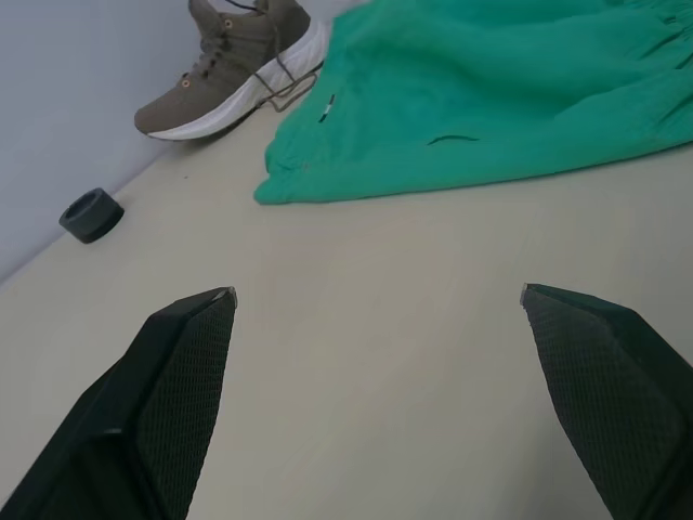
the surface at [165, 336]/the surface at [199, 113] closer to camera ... the surface at [165, 336]
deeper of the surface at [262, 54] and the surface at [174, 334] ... the surface at [262, 54]
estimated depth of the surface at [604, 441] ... 7.3 cm
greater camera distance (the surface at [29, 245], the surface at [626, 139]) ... the surface at [29, 245]
